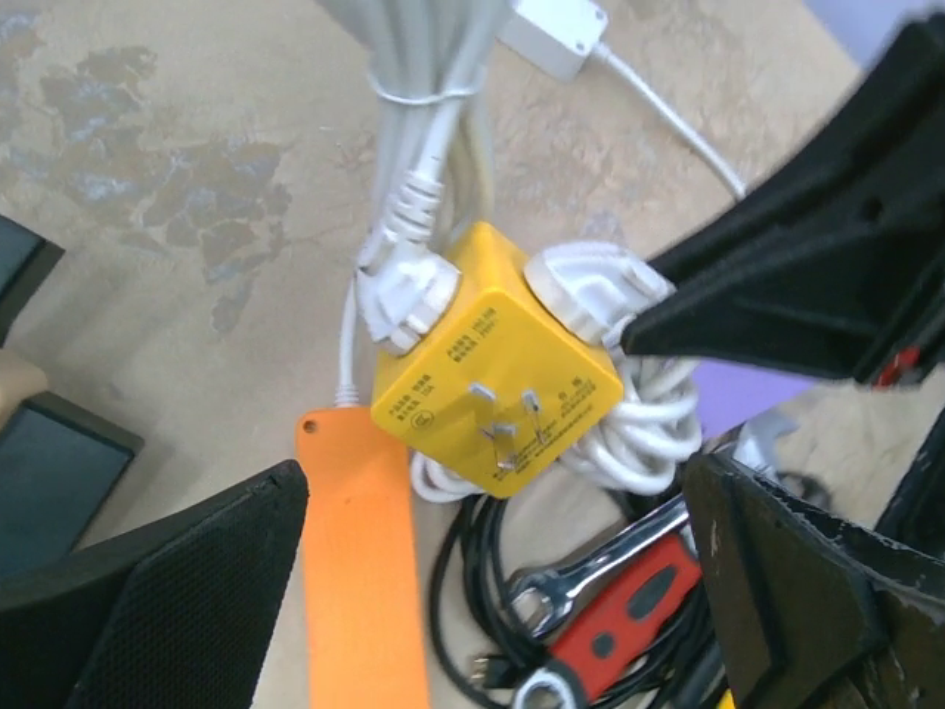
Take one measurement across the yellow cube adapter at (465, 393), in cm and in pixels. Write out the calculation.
Physical span ≈ 6.0 cm
Edges: (413, 446), (548, 311)
Span in the image = √((548 - 413)² + (446 - 311)²) = 191 px
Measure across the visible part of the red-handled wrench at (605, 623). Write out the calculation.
Physical span ≈ 3.6 cm
Edges: (586, 606), (639, 653)
Span in the image = √((639 - 586)² + (653 - 606)²) = 71 px
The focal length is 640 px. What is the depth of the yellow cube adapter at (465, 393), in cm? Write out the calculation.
Depth = focal length × physical span / span in the image = 640 × 6.0 / 191 = 20.1 cm
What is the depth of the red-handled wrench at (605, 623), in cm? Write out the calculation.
Depth = focal length × physical span / span in the image = 640 × 3.6 / 71 = 32.5 cm
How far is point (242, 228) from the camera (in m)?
0.340
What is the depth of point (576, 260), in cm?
19.3
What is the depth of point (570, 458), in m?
0.231
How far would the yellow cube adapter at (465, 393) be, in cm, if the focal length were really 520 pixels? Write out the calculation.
Depth = focal length × physical span / span in the image = 520 × 6.0 / 191 = 16.3 cm
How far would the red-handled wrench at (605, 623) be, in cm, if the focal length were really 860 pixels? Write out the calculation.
Depth = focal length × physical span / span in the image = 860 × 3.6 / 71 = 43.6 cm
